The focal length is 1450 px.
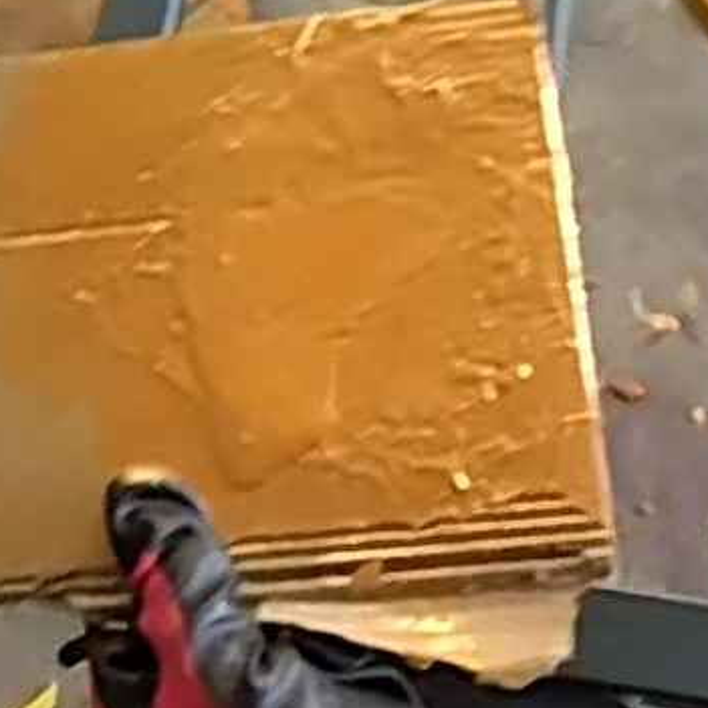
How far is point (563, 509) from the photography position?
38.1 cm

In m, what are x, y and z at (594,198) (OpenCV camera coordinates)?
(0.201, -0.131, 1.235)

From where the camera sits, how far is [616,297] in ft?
3.98

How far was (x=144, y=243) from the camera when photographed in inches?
15.91

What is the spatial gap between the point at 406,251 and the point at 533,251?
0.112 ft

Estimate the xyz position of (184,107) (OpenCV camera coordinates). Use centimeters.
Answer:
(-4.9, -7.1, 41.3)

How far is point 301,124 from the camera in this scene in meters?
0.41

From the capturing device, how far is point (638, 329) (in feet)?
3.96

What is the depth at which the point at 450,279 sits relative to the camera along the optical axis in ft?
1.30

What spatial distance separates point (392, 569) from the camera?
1.262 feet

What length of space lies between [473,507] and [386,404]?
0.04 meters

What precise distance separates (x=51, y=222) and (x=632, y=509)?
83.3cm

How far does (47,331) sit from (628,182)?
898 millimetres

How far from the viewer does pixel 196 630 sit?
1.183 ft

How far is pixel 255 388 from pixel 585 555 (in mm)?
98

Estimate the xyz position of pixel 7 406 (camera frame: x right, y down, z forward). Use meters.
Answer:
(-0.097, 0.015, 0.402)

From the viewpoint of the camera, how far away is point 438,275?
396 mm

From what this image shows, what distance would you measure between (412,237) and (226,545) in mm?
98
